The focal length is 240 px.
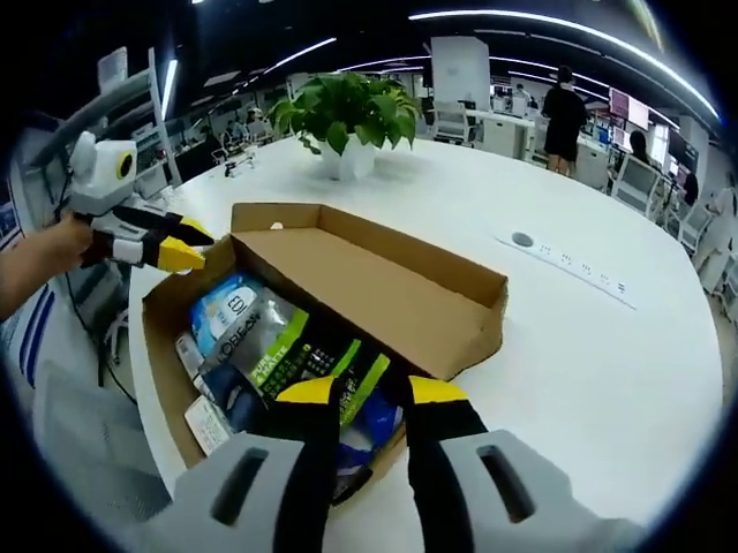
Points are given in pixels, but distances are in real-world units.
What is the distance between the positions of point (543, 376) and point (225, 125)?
7187mm

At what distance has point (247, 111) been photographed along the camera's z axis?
476.5 cm

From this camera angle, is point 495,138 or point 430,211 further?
point 495,138

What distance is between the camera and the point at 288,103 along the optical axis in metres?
0.475

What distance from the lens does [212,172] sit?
3.695 feet

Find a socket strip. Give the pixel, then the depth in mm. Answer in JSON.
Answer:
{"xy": [565, 260], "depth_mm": 302}

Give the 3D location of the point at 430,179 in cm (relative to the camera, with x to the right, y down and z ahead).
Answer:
(15.4, -23.6, 57.0)

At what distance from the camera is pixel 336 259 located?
0.882ft

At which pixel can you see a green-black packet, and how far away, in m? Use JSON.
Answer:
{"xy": [311, 353], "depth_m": 0.168}

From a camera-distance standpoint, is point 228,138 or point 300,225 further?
point 228,138

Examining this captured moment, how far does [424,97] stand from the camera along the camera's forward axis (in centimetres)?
435.3

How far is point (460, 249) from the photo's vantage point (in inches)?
13.65

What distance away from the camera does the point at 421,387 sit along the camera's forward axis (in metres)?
0.092

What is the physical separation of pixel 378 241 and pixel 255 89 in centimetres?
704.2

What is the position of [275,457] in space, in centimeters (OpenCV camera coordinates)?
(-2.6, 5.0, 4.8)

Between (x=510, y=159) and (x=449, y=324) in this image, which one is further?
(x=510, y=159)

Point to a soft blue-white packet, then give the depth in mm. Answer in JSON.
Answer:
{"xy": [231, 309], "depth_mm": 246}

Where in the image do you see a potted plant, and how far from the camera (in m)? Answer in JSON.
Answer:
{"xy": [347, 110], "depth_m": 0.456}

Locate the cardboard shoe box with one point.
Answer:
[158,333]

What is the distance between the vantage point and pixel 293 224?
35.4cm

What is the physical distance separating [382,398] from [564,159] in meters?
2.753

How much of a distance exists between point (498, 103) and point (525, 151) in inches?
102.13
